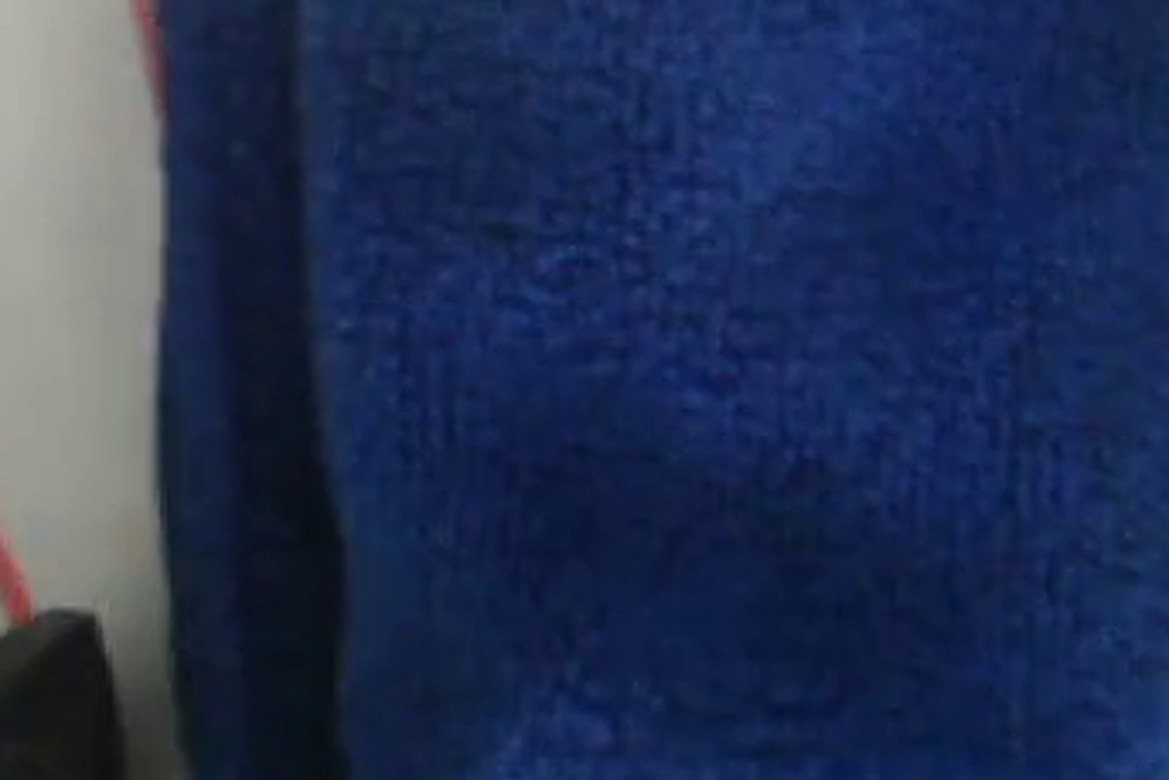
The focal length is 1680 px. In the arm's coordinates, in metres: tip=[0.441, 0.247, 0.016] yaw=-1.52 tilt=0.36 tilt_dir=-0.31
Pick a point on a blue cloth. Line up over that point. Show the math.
Blue cloth: at (744, 407)
Spot straight below the gripper: (758, 731)
Gap right in the picture ≈ -0.005 m
Gap up in the picture ≈ 0.025 m
Picture right, in the arm's axes = (cos(yaw), sin(yaw)) = (cos(-1.52), sin(-1.52)) = (0.051, -0.999)
Picture up, in the arm's axes = (-sin(yaw), cos(yaw)) = (0.999, 0.051)
Move = gap right × picture right + gap up × picture up = -0.005 × (0.051, -0.999) + 0.025 × (0.999, 0.051) = (0.025, 0.006) m
Target = tip + move = (0.441, 0.247) + (0.025, 0.006) = (0.466, 0.253) m
Distance to move = √(0.025² + 0.006²) = 0.026 m
Lined up before the move (within 0.02 m)? 0.026 ≥ 0.02, so no
